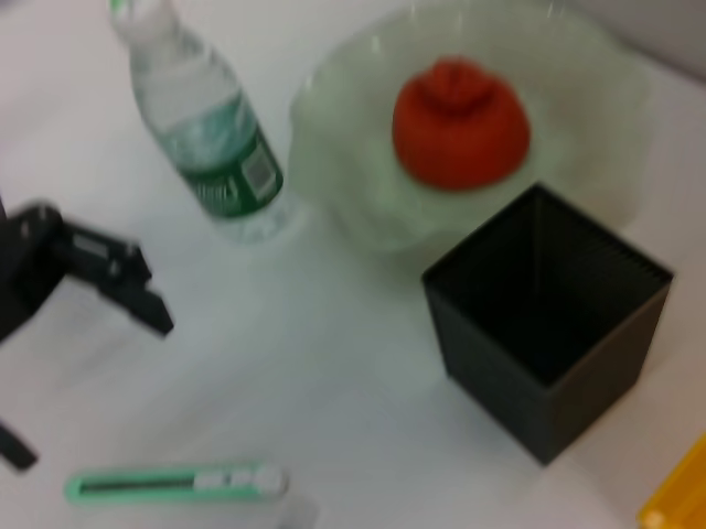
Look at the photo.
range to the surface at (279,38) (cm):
58.9
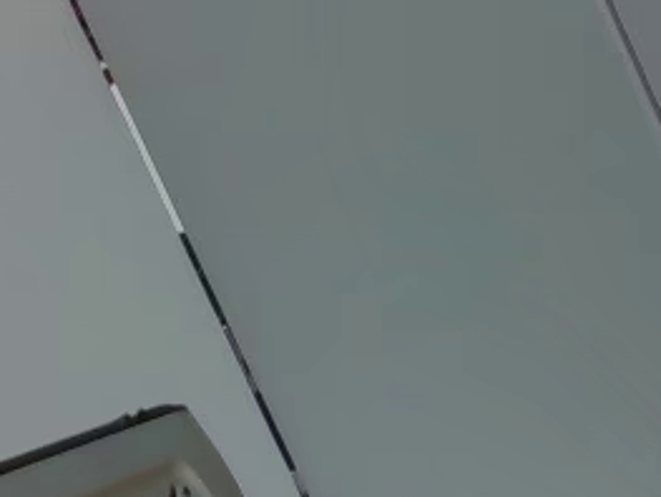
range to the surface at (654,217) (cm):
62.4
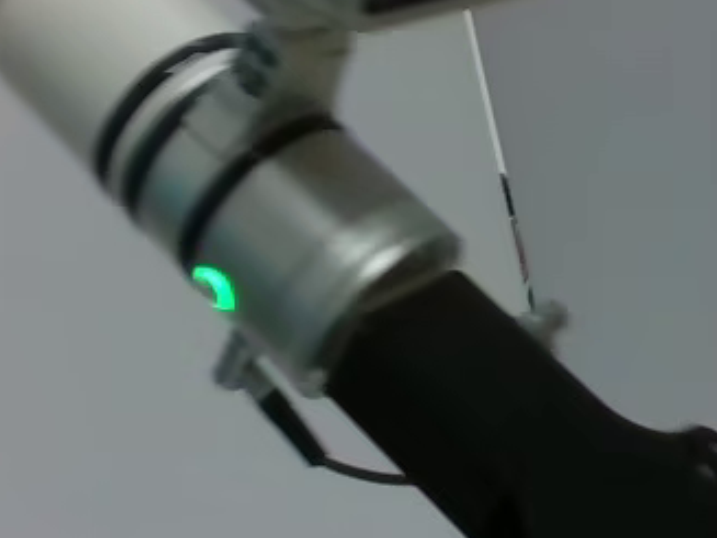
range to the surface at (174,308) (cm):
86.1
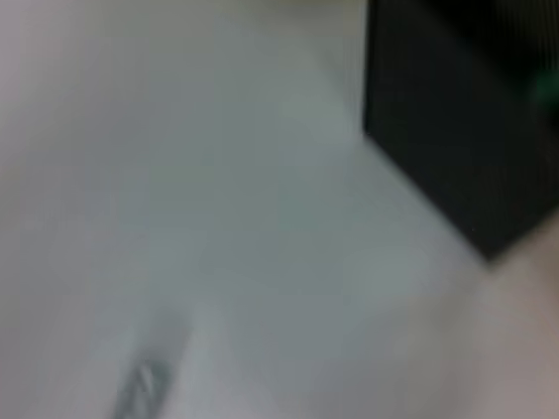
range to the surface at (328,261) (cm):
23.1
